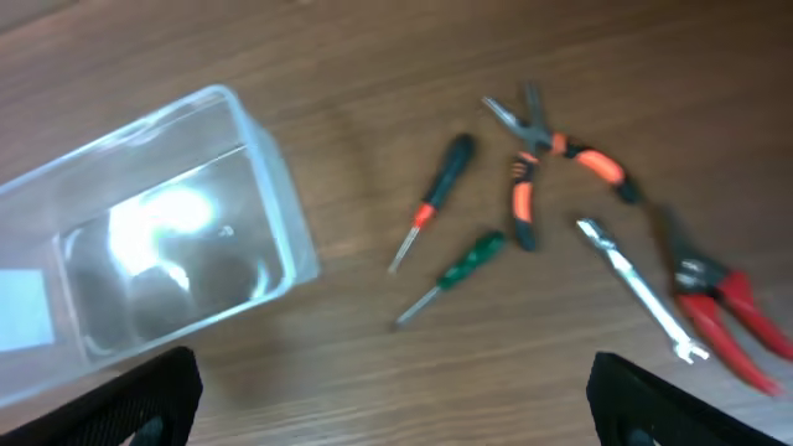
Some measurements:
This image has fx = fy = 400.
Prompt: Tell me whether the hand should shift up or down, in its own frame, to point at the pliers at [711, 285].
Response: down

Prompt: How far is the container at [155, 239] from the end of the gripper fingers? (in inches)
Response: 16.7 in

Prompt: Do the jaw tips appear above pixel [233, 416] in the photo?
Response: yes

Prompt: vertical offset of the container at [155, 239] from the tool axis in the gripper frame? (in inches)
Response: 5.0 in down

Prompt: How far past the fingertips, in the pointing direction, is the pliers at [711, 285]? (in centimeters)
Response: 21.2 cm

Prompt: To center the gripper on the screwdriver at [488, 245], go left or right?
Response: right

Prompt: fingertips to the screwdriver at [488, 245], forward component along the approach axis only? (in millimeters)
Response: 249 mm

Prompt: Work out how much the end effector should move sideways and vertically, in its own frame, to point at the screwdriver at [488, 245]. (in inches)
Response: 3.3 in right, 3.9 in down

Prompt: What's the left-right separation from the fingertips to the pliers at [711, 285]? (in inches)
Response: 10.5 in right

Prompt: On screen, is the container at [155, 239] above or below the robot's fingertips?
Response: above

